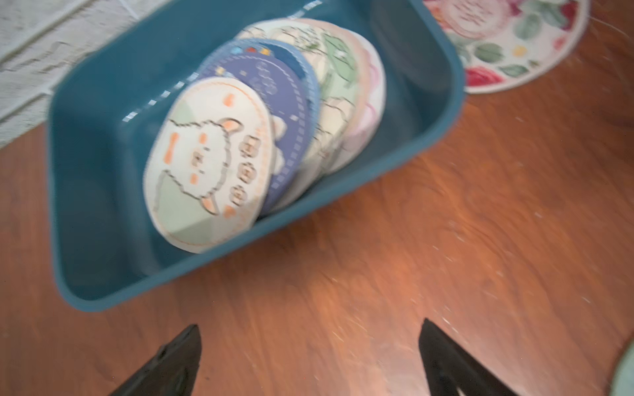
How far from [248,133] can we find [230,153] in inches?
1.04

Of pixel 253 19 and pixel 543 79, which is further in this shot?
pixel 253 19

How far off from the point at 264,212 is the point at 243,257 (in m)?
0.057

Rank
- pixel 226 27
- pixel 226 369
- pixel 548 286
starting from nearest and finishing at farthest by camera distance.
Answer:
1. pixel 548 286
2. pixel 226 369
3. pixel 226 27

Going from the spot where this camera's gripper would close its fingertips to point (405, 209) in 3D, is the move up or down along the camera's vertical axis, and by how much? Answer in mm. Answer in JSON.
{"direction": "up", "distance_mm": 45}

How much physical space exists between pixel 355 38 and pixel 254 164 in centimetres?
17.1

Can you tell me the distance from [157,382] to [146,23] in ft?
1.029

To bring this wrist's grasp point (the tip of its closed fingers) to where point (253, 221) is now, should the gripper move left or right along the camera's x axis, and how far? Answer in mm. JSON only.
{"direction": "left", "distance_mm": 54}

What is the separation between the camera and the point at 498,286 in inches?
7.08

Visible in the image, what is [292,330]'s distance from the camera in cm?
20.9

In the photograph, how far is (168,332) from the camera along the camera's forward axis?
23.6cm

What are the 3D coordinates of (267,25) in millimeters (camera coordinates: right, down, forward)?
(-53, -197, 264)

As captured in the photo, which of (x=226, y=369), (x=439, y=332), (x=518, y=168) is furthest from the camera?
(x=226, y=369)

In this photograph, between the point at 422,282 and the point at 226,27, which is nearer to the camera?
the point at 422,282

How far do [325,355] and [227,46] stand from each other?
1.079ft

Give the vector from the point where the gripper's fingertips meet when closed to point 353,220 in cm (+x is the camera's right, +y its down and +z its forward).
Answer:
(4.0, -3.4, 12.2)

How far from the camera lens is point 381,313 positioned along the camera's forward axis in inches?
7.69

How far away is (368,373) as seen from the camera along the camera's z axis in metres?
0.188

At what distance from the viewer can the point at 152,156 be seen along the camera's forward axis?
10.33 inches

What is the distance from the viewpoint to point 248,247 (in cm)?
23.6

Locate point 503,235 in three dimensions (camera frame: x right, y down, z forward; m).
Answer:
(0.160, 0.026, 0.186)

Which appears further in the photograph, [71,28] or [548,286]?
[71,28]

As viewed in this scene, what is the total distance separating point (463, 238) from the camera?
19.2 centimetres

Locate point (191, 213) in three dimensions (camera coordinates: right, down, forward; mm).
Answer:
(-126, 11, 231)

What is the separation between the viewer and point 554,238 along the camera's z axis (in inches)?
7.00

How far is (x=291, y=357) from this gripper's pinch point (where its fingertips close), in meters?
0.139

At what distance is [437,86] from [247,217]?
190mm
